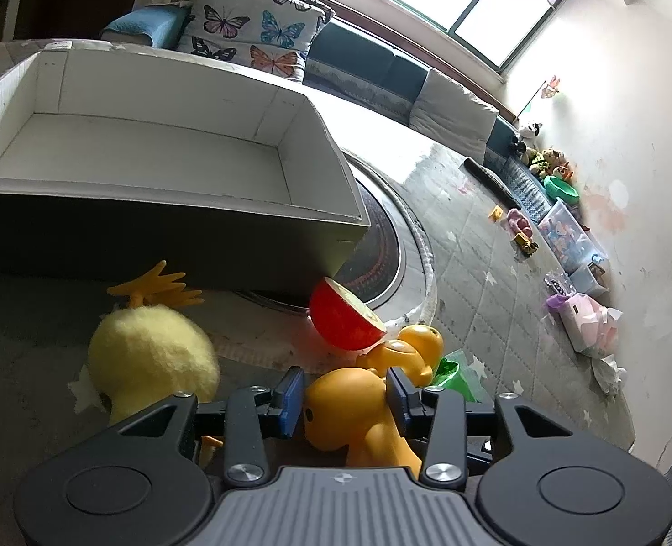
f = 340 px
Question: What's the 3D distance pixel (80, 323) to pixel (282, 131)?
Answer: 25.7 centimeters

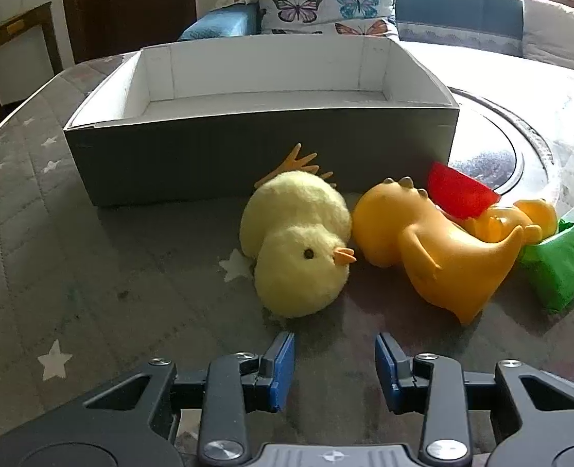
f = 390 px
Question: What's the 3D distance pixel (338, 359) to pixel (441, 6)?
Answer: 196.4 centimeters

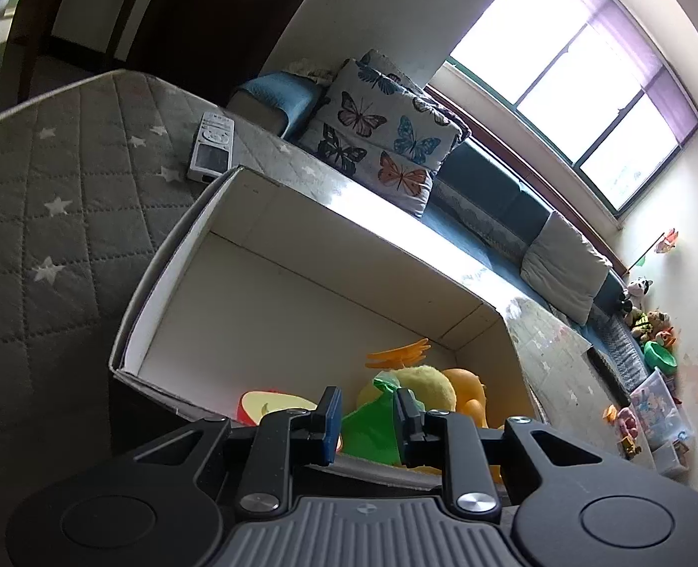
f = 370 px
Question: What's the 3D distance pixel (287, 31) to pixel (420, 300)?
Answer: 184.0 centimeters

